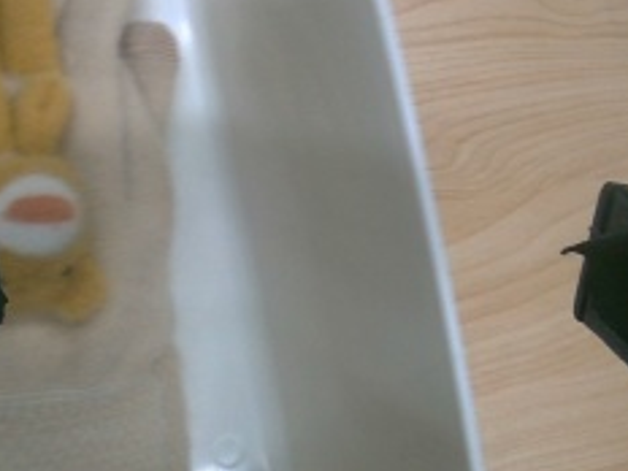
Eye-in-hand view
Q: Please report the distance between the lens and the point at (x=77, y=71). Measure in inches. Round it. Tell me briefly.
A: The depth is 7 in.
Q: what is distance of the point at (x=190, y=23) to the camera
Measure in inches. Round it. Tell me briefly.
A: 8 in, roughly.
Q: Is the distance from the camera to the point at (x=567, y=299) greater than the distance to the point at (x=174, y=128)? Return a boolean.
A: True
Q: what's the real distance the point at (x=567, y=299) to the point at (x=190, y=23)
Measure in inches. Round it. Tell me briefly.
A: The distance is about 8 in.
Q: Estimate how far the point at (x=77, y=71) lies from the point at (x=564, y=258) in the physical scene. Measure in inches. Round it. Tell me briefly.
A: Approximately 9 in.
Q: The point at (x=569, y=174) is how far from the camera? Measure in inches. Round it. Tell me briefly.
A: Maybe 12 in.
